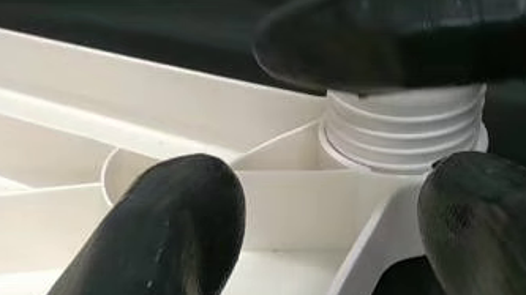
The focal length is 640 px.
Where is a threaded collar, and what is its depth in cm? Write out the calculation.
Location: (406, 123)
Endpoints: (319, 135), (484, 129)
Apparent size = √((484 − 319)² + (135 − 129)²) = 165 px
Physical size ≈ 5.2 cm
Depth = focal length × physical size / apparent size = 640 × 5.2 / 165 = 20.2 cm
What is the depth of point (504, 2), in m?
0.14
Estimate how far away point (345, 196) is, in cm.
19.6
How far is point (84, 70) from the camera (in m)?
0.27
